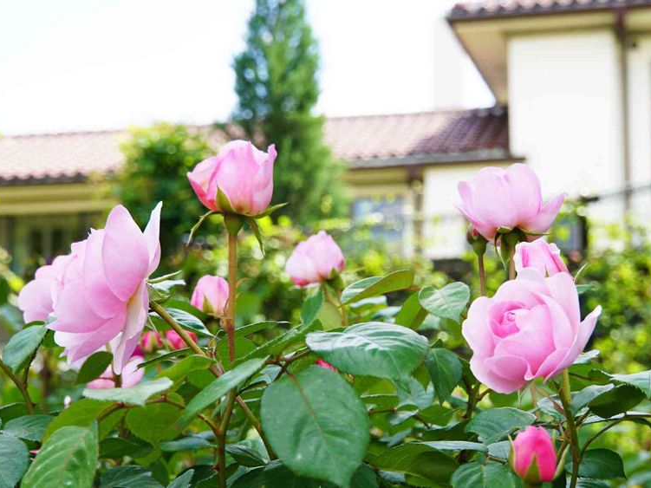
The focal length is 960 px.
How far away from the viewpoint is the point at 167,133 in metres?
7.95

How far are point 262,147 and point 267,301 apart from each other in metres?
5.14

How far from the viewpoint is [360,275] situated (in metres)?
5.37

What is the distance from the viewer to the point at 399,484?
73 centimetres

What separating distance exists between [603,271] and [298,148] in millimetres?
5532

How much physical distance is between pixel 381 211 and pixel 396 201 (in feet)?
0.62

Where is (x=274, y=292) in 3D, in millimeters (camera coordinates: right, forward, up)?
(-286, 5382, -272)

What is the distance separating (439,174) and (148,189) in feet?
11.0

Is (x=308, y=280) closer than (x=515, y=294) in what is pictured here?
No

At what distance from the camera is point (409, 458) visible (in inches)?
26.3

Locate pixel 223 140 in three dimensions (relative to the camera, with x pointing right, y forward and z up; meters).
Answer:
(-1.18, 11.07, 1.19)

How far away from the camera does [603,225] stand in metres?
5.43

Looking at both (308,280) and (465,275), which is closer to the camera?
(308,280)

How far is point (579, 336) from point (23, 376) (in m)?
0.48

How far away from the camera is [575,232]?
8589mm

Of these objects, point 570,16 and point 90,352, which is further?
point 570,16

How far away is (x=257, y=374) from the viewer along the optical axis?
649 millimetres

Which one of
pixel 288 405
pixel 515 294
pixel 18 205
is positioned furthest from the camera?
pixel 18 205

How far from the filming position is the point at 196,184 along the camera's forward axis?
2.60ft

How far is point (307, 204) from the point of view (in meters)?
9.85

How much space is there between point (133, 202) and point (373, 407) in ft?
23.2

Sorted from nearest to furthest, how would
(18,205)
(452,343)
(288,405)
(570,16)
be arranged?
(288,405)
(452,343)
(570,16)
(18,205)

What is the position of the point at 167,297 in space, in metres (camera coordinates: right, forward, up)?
(-0.12, 0.74, -0.04)
